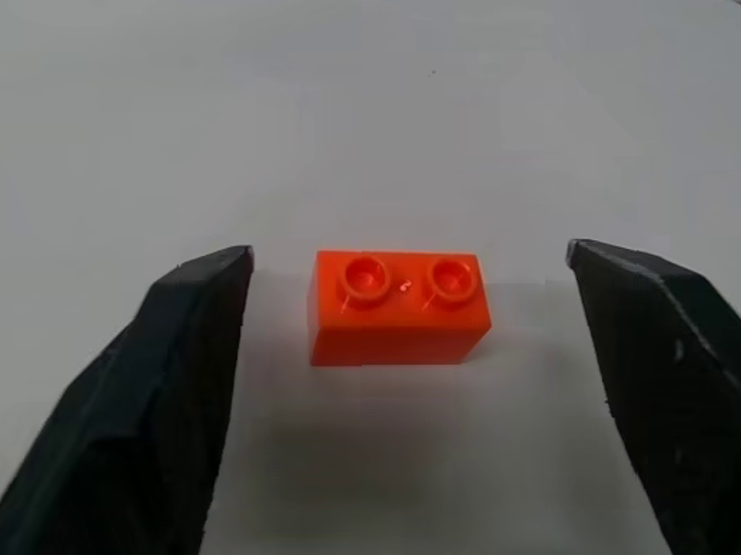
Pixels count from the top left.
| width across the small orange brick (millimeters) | 24 |
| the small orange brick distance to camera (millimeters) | 105 |
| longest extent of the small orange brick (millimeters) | 34 |
